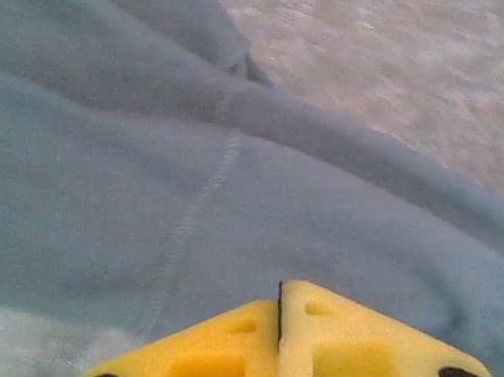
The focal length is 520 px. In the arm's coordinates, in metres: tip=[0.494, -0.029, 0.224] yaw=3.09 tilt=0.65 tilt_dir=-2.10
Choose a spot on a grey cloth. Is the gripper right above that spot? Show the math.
Grey cloth: at (80, 150)
Spot straight below the gripper: (164, 226)
Gap right in the picture: about -0.043 m
Gap up in the picture: about 0.040 m
Picture right, in the arm's axes = (cos(yaw), sin(yaw)) = (cos(3.09), sin(3.09)) = (-0.999, 0.052)
Picture up, in the arm's axes = (-sin(yaw), cos(yaw)) = (-0.052, -0.999)
Move = gap right * picture right + gap up * picture up = -0.043 * (-0.999, 0.052) + 0.040 * (-0.052, -0.999) = (0.041, -0.042) m
Goal = tip + move = (0.494, -0.029) + (0.041, -0.042) = (0.535, -0.071) m
Length of the move = sqrt(0.041^2 + (-0.042)^2) = 0.059 m
Lined up (within 0.02 m)? 0.059 >= 0.02, so no
